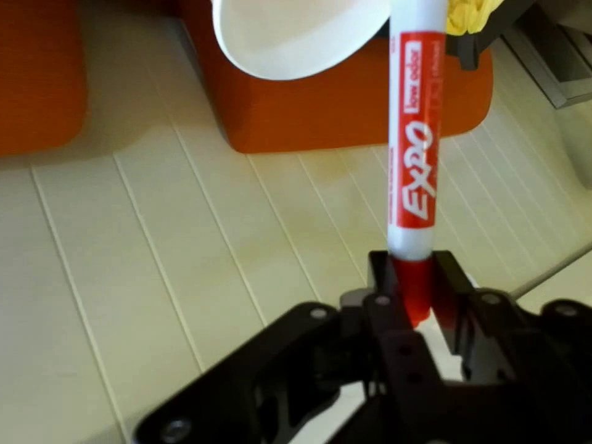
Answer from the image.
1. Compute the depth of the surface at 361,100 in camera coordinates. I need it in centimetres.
Around 65.1 centimetres.
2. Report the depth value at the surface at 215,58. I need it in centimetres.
Around 58.1 centimetres.
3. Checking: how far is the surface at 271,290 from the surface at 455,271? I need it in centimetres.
Around 39.1 centimetres.
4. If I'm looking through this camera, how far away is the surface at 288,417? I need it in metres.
Around 0.106 metres.
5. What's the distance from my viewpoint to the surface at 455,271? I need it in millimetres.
Around 145 millimetres.
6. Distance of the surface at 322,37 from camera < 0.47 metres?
Yes.
